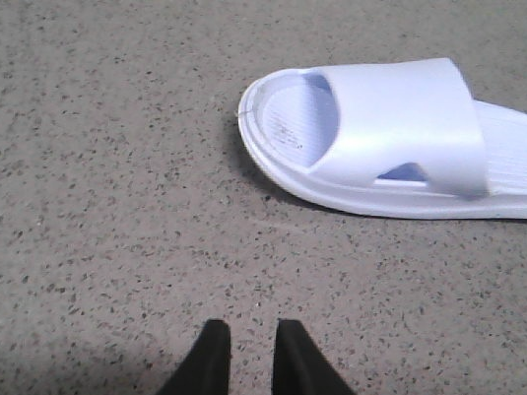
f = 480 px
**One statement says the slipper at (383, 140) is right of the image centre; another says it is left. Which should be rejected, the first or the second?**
The second.

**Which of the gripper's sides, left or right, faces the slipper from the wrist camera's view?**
Right.

